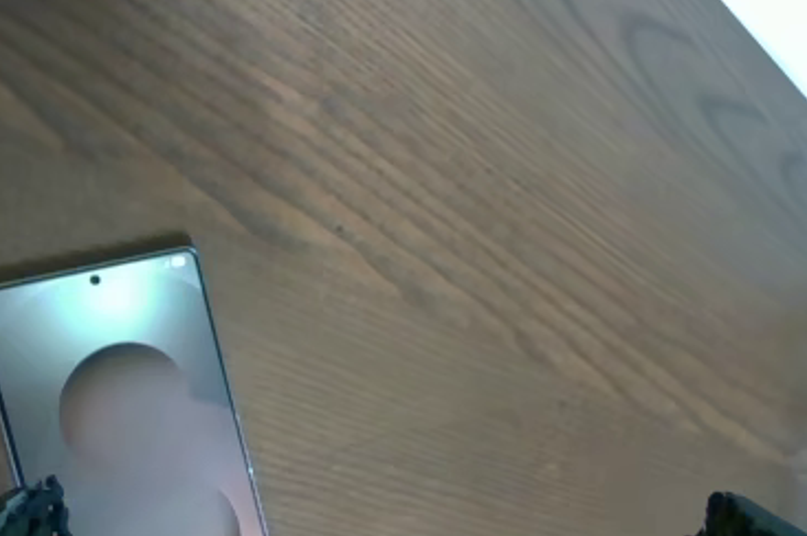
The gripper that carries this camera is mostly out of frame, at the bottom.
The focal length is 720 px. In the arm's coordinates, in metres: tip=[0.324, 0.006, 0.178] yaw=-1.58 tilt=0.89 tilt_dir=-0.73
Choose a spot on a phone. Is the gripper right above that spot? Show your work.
Phone: at (117, 414)
Going straight down, the gripper lands at: (47, 451)
Error right in the image ≈ 0.021 m
Error up in the image ≈ 0.012 m
Image right, in the arm's axes = (cos(yaw), sin(yaw)) = (cos(-1.58), sin(-1.58)) = (-0.009, -1.000)
Image up, in the arm's axes = (-sin(yaw), cos(yaw)) = (1.000, -0.009)
Move = error right · image right + error up · image up = 0.021 · (-0.009, -1.000) + 0.012 · (1.000, -0.009) = (0.012, -0.021) m
Target = tip + move = (0.324, 0.006) + (0.012, -0.021) = (0.336, -0.015) m
Distance to move = √(0.012² + (-0.021)²) = 0.024 m
Lined up (within 0.02 m)? 0.024 ≥ 0.02, so no
